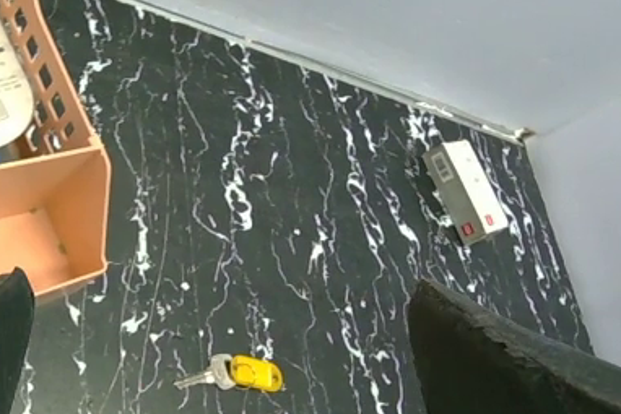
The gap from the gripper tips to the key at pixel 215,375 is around 13 inches.
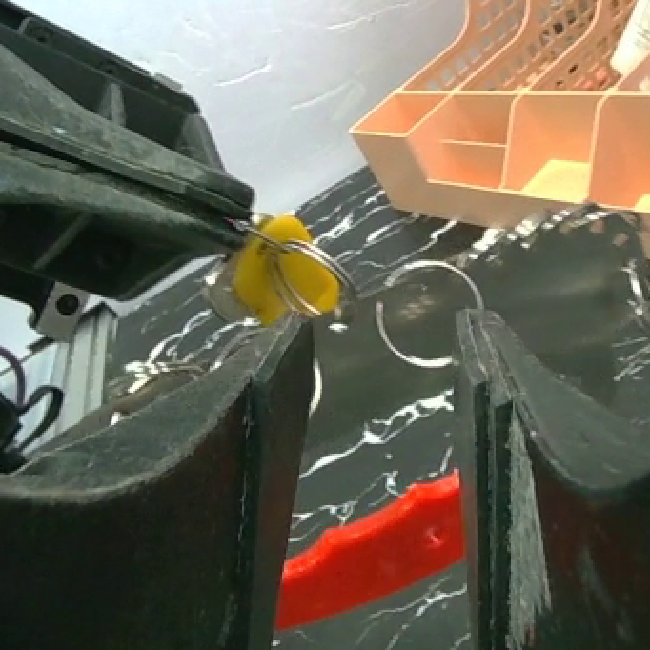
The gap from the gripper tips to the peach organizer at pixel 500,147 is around 17 inches.
